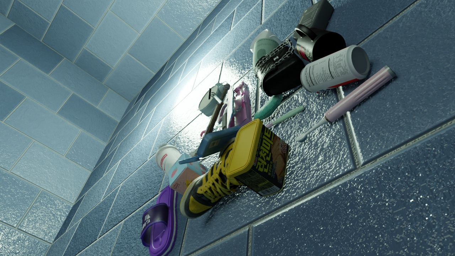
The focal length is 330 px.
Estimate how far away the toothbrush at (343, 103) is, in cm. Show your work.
Edge pixels: (296, 141), (392, 69)
Real span parallel to the image plane ≈ 23.2 cm
Span in pixels = √((392 - 296)² + (141 - 69)²) = 120 px
Depth = focal length × real span / span in pixels = 330 × 23.2 / 120 = 63.8 cm
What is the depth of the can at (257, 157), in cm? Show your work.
Edge pixels: (260, 120), (260, 195)
Real span parallel to the image plane ≈ 15.9 cm
Span in pixels = 195 - 120 = 75 px
Depth = focal length × real span / span in pixels = 330 × 15.9 / 75 = 70.0 cm
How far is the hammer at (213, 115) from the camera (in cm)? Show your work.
Edge pixels: (224, 84), (195, 155)
Real span parallel to the image plane ≈ 26.1 cm
Span in pixels = √((224 - 195)² + (155 - 84)²) = 77 px
Depth = focal length × real span / span in pixels = 330 × 26.1 / 77 = 111.9 cm
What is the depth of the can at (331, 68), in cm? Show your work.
Edge pixels: (300, 79), (368, 58)
Real span parallel to the image plane ≈ 15.1 cm
Span in pixels = √((368 - 300)² + (79 - 58)²) = 71 px
Depth = focal length × real span / span in pixels = 330 × 15.1 / 71 = 70.2 cm
